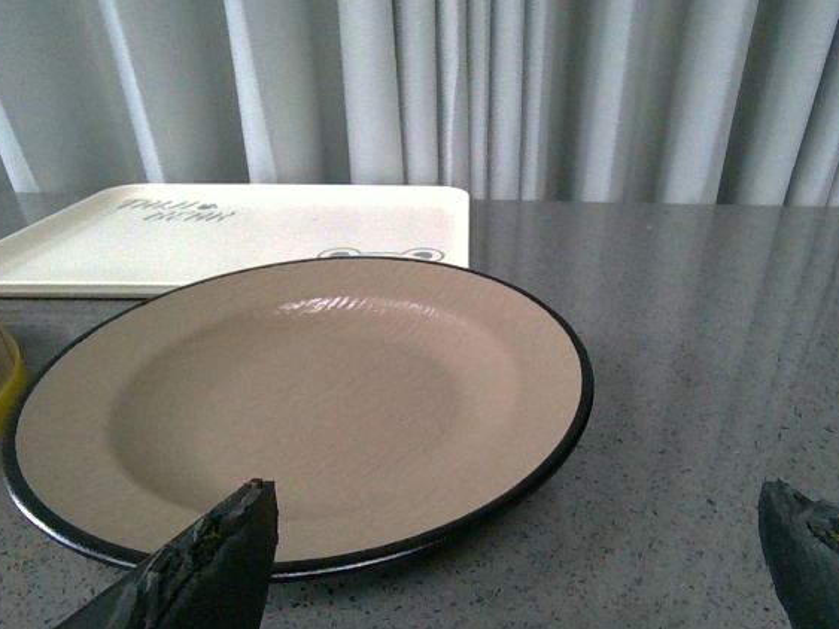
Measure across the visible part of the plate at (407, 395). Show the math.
True size: about 21.2 cm
Edges: (6, 461), (590, 377)
Size in the image = sqrt((590 - 6)^2 + (461 - 377)^2) = 590 px
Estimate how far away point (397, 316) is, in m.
0.33
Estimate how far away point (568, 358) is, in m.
0.25
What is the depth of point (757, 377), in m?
0.34
